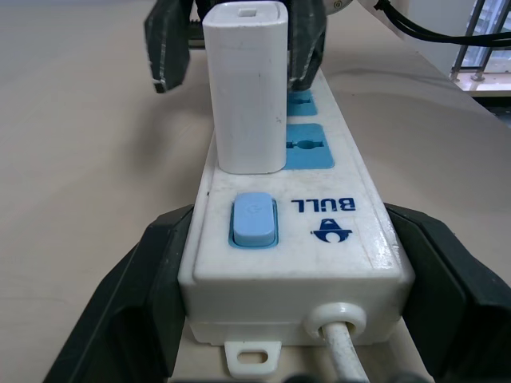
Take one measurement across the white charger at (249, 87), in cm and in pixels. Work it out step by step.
Real span ≈ 2.1 cm
Edge pixels: (210, 87), (287, 87)
Apparent span = 287 - 210 = 77 px
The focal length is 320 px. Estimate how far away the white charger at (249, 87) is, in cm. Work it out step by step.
Depth = focal length * real span / apparent span = 320 * 2.1 / 77 = 8.7 cm
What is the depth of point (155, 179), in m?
0.16
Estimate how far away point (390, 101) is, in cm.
22.3
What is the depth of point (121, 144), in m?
0.19
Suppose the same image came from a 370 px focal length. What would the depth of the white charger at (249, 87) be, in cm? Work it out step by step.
Depth = focal length * real span / apparent span = 370 * 2.1 / 77 = 10.1 cm
